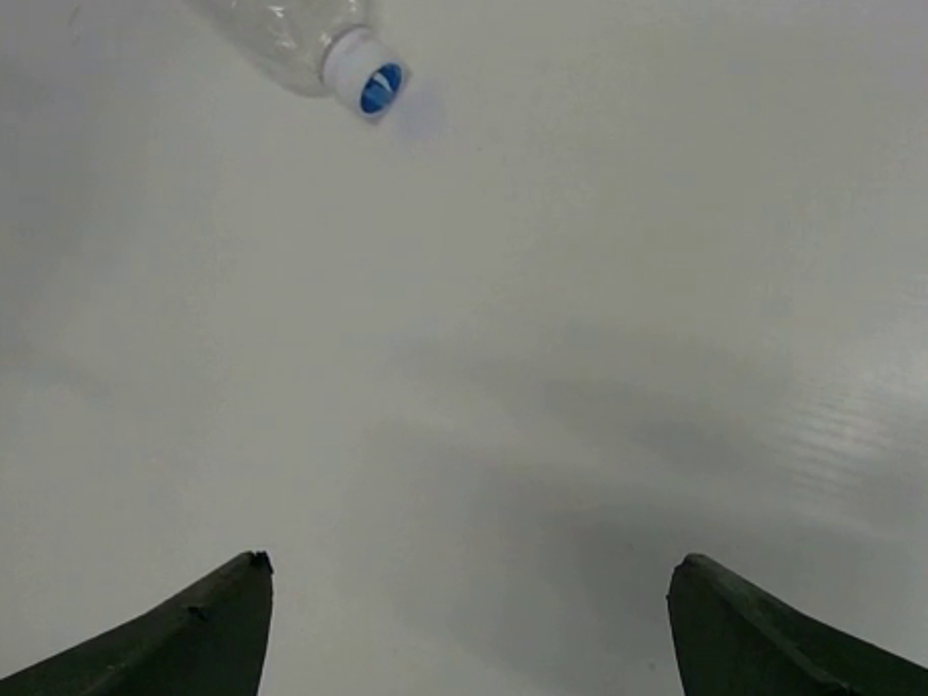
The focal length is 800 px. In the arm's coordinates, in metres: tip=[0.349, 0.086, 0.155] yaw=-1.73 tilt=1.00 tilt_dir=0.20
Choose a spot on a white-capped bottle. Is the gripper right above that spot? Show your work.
White-capped bottle: at (297, 13)
Where the gripper would land: (691, 531)
Gap right in the picture: about -0.180 m
Gap up in the picture: about 0.248 m
Picture right, in the arm's axes = (cos(yaw), sin(yaw)) = (cos(-1.73), sin(-1.73)) = (-0.159, -0.987)
Picture up, in the arm's axes = (-sin(yaw), cos(yaw)) = (0.987, -0.159)
Move = gap right * picture right + gap up * picture up = -0.180 * (-0.159, -0.987) + 0.248 * (0.987, -0.159) = (0.273, 0.138) m
New position = tip + move = (0.349, 0.086) + (0.273, 0.138) = (0.622, 0.224) m
Distance to move = sqrt(0.273^2 + 0.138^2) = 0.306 m
Lined up (within 0.02 m)? 0.306 >= 0.02, so no
